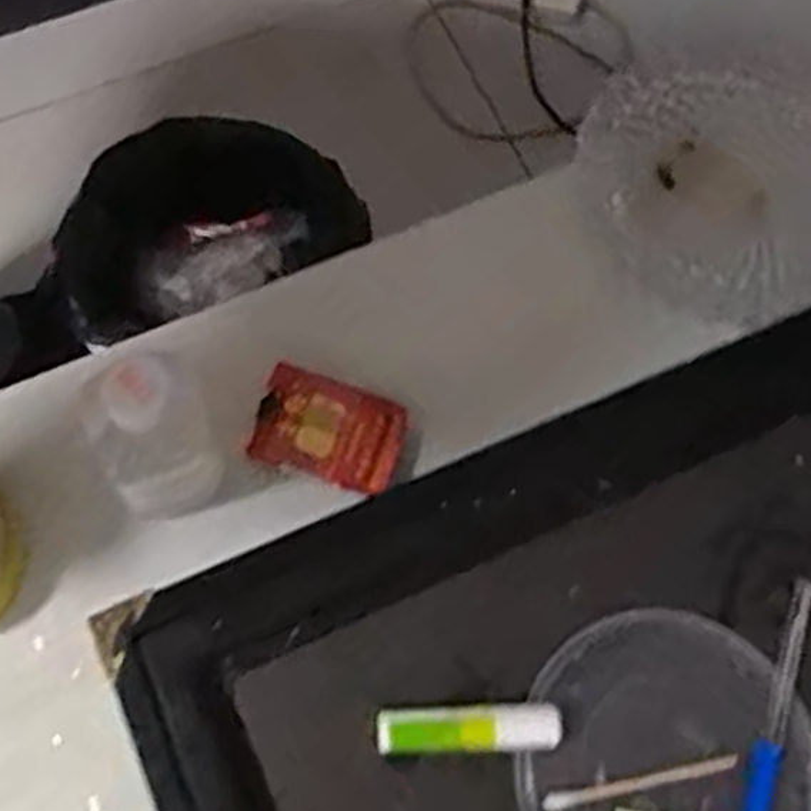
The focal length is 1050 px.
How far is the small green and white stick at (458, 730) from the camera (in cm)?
49.2
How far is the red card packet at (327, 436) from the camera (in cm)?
59.6
